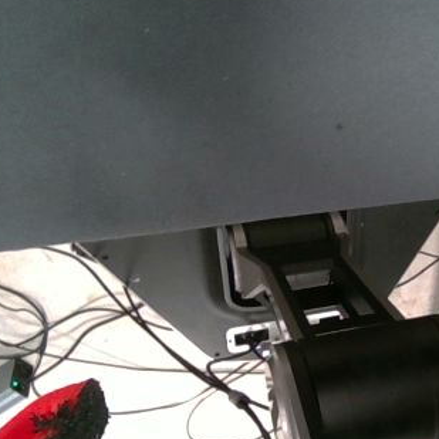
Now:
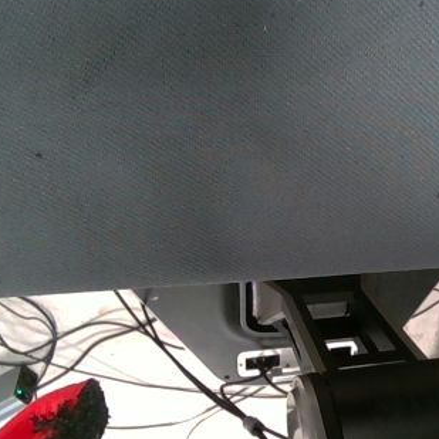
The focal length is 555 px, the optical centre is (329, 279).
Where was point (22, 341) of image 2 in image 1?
[13, 334]
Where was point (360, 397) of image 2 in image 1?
[334, 361]
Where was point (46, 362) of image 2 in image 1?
[39, 353]
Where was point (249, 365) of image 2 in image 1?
[238, 341]
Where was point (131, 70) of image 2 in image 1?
out of view
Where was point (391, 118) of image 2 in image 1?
[268, 41]
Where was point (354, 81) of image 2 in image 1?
[218, 0]
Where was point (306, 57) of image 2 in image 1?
out of view
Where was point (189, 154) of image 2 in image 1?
[47, 93]
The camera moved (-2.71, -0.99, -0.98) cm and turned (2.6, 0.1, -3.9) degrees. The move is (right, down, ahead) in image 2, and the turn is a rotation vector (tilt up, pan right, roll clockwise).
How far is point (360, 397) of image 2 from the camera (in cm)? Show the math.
Same point in image 1: (334, 361)
Lens distortion: small
Corrected for the turn = (334, 361) rotated by (-2.6, -0.1, 3.9) degrees = (327, 387)
Disparity in x = 327 − 360 = -33 px
Pixels from centre = 327 − 329 = -2 px
Depth = (focal length × move right − pixels from centre × move ahead) ÷ disparity = (555 × (-2.71) − (-2) × (-0.98)) ÷ (-33) = (-1504.05 − 1.96) ÷ (-33) = -1506.01 ÷ (-33) = 45.6 cm
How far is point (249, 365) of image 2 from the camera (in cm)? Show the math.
Same point in image 1: (238, 341)
Lens distortion: small
Corrected for the turn = (238, 341) rotated by (-2.6, -0.1, 3.9) degrees = (232, 360)
Disparity in x = 232 − 249 = -17 px
Pixels from centre = 232 − 329 = -97 px
Depth = (focal length × move right − pixels from centre × move ahead) ÷ disparity = (555 × (-2.71) − (-97) × (-0.98)) ÷ (-17) = (-1504.05 − 95.06) ÷ (-17) = -1599.11 ÷ (-17) = 94.1 cm
